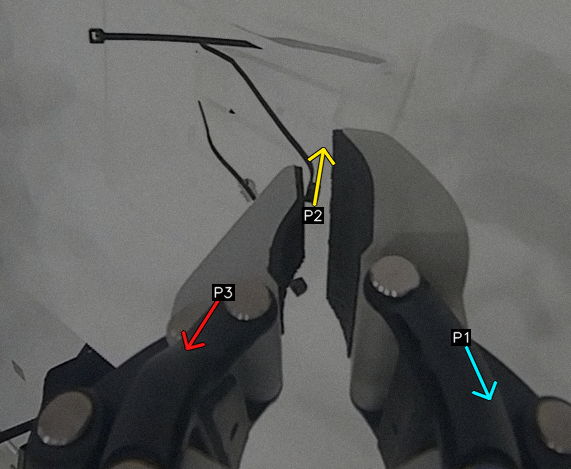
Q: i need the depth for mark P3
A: approx. 0.083 m
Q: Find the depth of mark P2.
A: approx. 0.188 m
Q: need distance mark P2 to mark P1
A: approx. 0.129 m
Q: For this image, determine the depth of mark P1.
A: approx. 0.070 m
